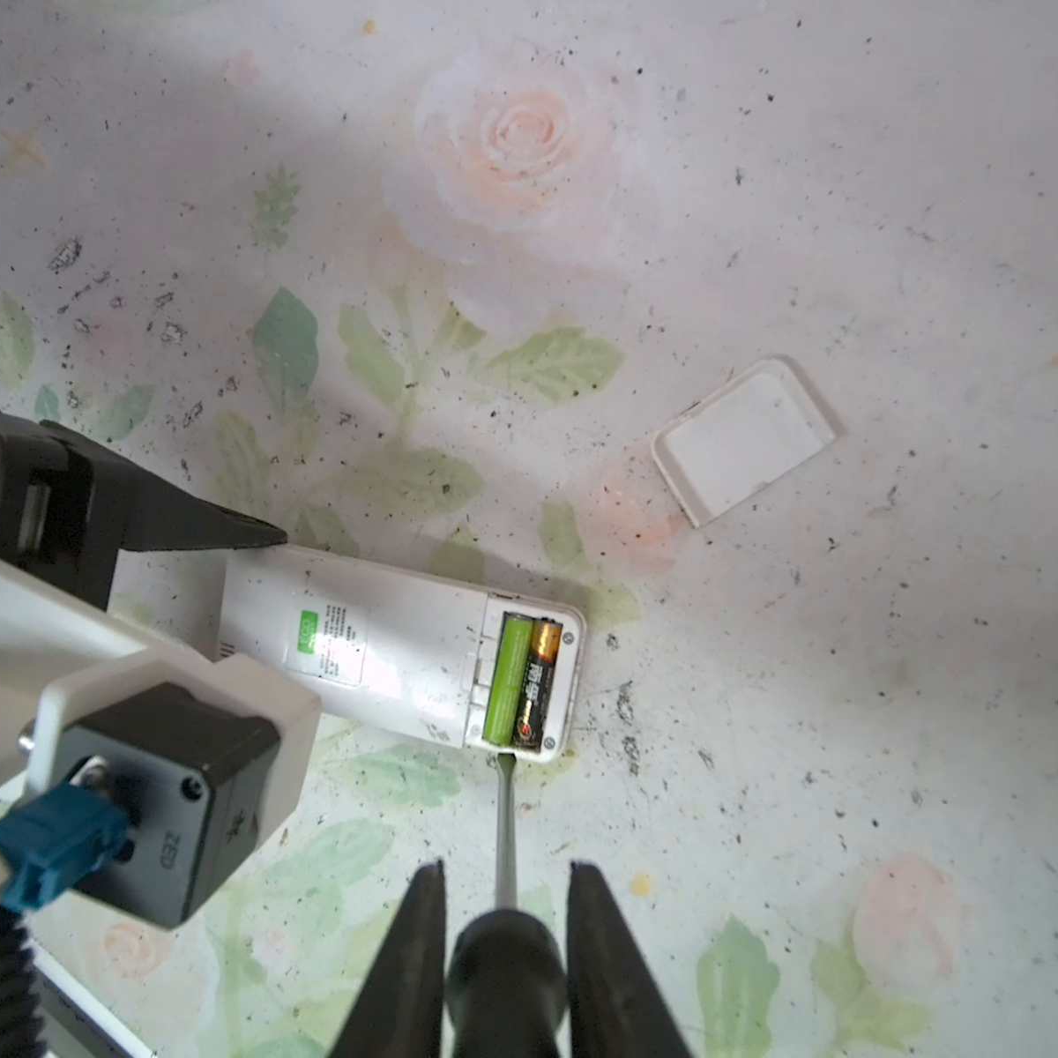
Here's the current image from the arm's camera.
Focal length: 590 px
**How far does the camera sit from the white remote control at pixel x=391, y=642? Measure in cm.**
22

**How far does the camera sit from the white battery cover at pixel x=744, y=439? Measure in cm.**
22

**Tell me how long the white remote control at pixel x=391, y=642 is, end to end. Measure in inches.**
5

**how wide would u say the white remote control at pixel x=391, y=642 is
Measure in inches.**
2

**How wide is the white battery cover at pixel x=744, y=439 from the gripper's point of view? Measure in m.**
0.04

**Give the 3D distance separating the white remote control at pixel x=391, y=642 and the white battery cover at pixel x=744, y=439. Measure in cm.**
15

